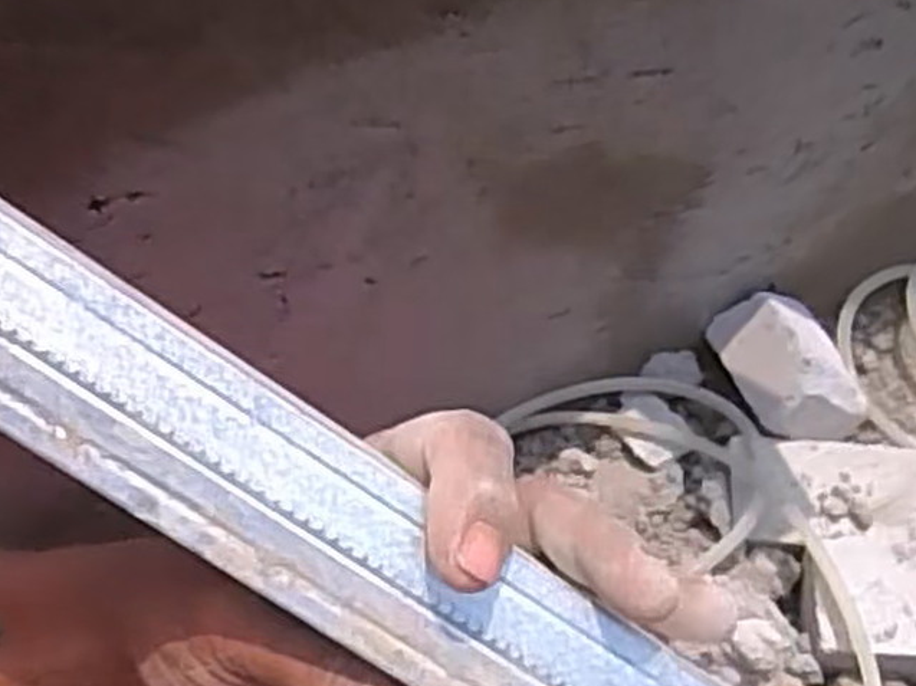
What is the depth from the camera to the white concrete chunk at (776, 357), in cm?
77.7
